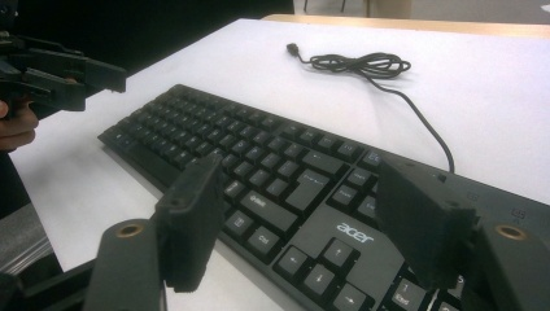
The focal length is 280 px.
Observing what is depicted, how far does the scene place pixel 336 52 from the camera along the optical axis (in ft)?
1.350

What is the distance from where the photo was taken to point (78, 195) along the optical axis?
0.288 meters

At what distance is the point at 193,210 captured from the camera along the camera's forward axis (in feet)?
0.239

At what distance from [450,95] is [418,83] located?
38 mm

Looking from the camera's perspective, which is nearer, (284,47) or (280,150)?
(280,150)

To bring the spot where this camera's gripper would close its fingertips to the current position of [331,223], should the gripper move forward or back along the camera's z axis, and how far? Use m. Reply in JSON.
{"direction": "forward", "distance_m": 0.070}

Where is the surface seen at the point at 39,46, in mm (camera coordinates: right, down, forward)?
(-238, -111, 283)

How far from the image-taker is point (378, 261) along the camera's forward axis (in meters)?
0.159

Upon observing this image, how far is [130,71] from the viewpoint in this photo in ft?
1.847

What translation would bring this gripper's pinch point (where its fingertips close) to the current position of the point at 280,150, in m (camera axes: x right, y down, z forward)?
(-0.003, -0.010, 0.129)

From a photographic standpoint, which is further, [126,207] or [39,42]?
[39,42]

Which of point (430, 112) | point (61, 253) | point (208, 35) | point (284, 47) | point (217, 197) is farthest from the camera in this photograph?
point (208, 35)

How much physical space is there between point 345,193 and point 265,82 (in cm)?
24.1

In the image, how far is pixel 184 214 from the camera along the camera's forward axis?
0.071 meters

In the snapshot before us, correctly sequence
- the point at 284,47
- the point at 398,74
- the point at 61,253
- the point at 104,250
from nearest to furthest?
the point at 104,250 < the point at 61,253 < the point at 398,74 < the point at 284,47

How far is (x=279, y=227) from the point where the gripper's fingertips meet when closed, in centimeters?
8.5

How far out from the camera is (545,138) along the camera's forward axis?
0.713 feet

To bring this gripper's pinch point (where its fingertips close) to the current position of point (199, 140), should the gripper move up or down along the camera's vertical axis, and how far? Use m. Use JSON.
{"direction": "up", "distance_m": 0.021}

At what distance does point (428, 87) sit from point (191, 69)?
0.361 m

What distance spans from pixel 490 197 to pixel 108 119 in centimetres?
44.1

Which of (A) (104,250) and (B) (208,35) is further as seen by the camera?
(B) (208,35)

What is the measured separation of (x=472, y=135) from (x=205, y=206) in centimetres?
24.3

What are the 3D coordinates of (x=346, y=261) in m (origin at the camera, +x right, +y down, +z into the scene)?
(0.042, 0.061, 0.161)

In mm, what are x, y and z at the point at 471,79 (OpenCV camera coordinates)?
(207, -80, 293)

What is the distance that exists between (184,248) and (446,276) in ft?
0.210

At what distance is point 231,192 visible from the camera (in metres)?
0.218

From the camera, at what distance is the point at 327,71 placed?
1.223 feet
